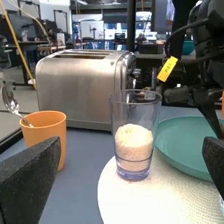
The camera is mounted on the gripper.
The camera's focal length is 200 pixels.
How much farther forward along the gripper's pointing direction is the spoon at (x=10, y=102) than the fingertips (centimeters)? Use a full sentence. Measured along the approach axis, the fingertips are short of the spoon at (x=10, y=102) by 23.7 cm.
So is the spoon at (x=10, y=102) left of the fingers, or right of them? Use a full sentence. The spoon at (x=10, y=102) lies to the gripper's left.
